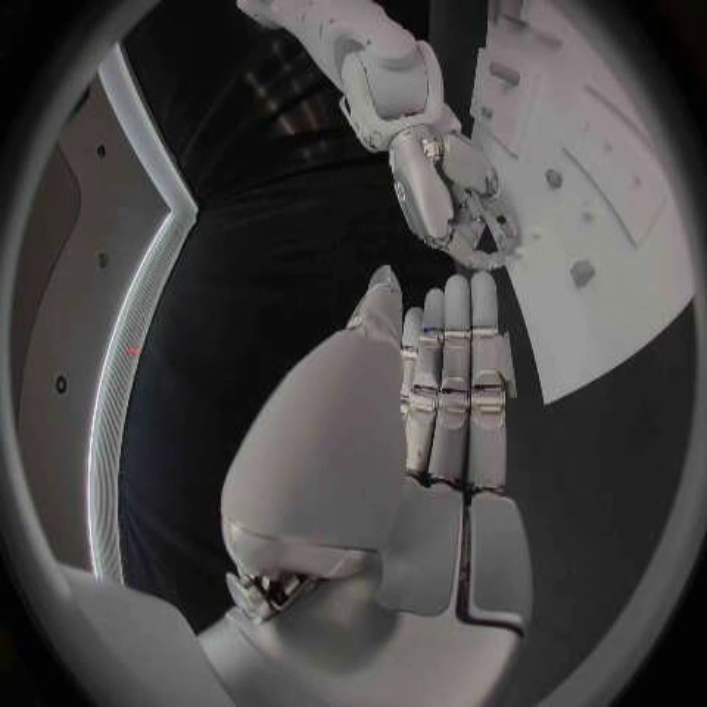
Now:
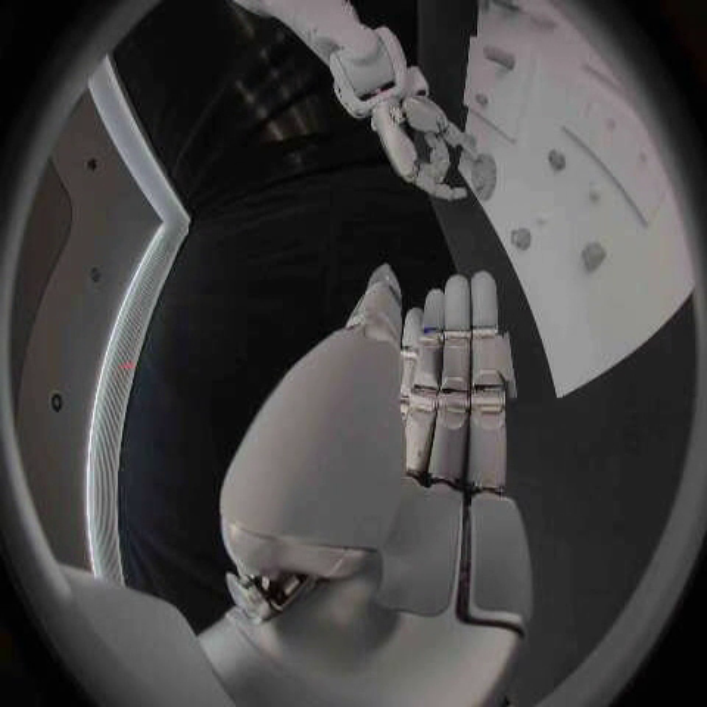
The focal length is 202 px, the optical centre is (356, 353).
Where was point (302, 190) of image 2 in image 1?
[310, 186]
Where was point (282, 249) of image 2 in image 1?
[288, 244]
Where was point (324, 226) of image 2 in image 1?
[331, 222]
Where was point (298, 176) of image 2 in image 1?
[306, 171]
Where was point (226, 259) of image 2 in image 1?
[232, 251]
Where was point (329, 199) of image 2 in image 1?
[336, 196]
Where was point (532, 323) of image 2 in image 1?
[523, 331]
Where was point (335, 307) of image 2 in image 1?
[338, 303]
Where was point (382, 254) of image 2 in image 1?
[383, 254]
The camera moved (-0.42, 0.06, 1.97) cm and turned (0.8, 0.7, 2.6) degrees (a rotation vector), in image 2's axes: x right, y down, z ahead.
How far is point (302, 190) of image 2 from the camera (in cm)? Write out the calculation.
Same point in image 1: (310, 186)
Lens distortion: too large to triangulate
Depth by eye ≈ 117.2 cm
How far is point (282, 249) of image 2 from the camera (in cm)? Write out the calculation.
Same point in image 1: (288, 244)
Lens distortion: too large to triangulate
Depth by eye ≈ 98.4 cm
